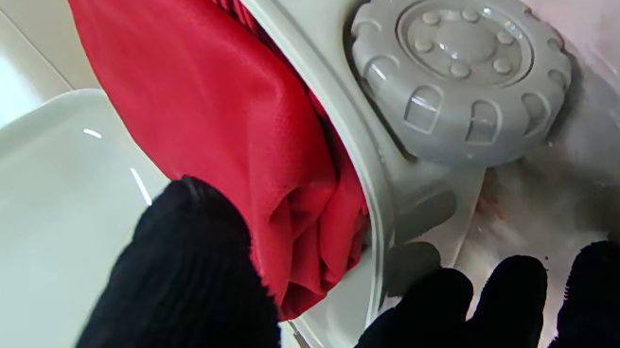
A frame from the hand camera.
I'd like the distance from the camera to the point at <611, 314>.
Roughly 10.8 centimetres from the viewpoint.

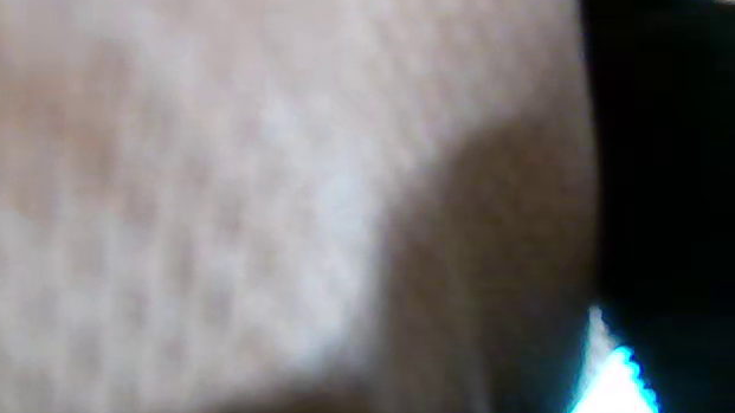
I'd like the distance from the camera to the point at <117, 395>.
Roughly 5.4 centimetres from the viewpoint.

